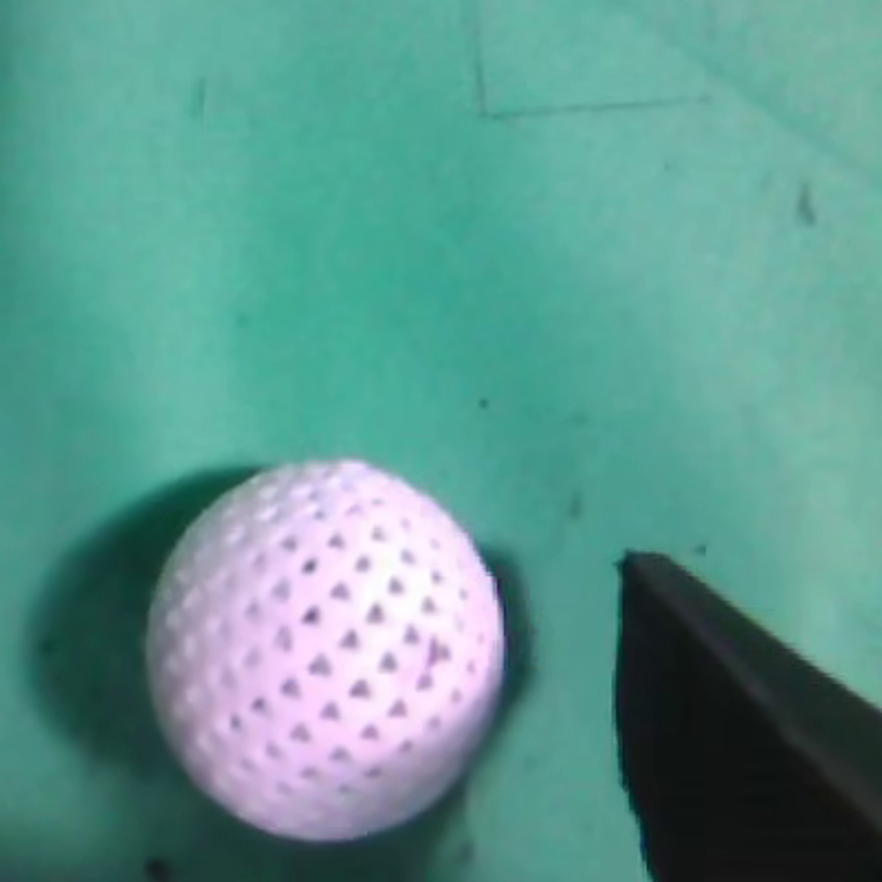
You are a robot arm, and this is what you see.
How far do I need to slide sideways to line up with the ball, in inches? Approximately 0.2 inches right.
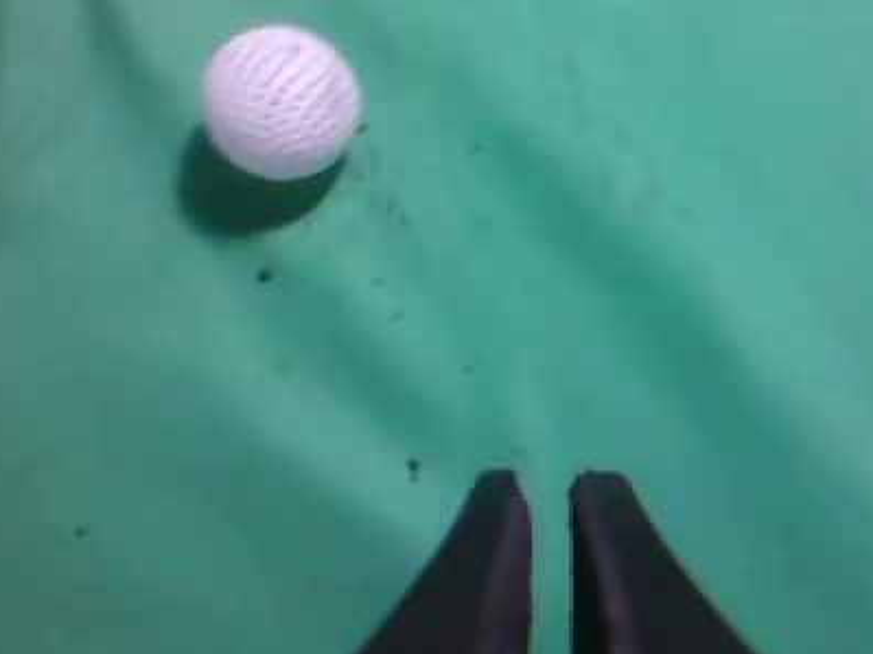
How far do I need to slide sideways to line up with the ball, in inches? Approximately 2.4 inches left.
